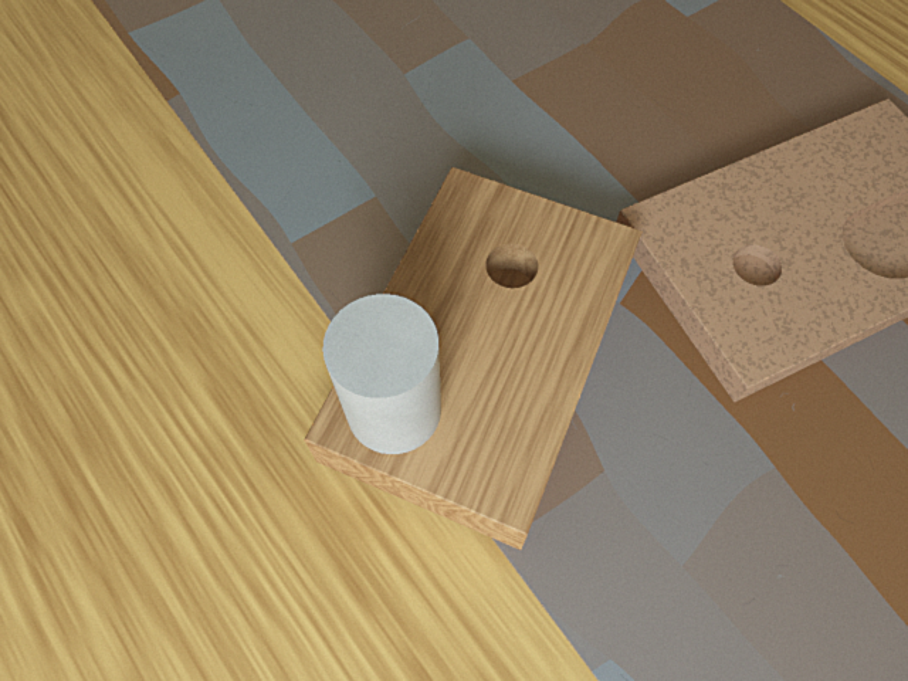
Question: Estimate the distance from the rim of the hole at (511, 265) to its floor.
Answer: About 1.9 cm.

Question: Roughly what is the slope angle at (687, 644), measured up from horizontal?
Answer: About 0°.

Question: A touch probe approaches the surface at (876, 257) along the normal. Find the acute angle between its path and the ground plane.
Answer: About 90°.

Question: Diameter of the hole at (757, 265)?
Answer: About 2.0 cm.

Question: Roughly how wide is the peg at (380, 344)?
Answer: About 3.3 cm.

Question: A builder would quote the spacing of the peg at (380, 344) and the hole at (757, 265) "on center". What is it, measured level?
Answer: About 15.9 cm.

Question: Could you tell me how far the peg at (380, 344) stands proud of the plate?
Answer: About 5.1 cm.

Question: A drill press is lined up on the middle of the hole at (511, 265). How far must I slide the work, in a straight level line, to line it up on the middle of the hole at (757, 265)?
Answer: About 10.1 cm.

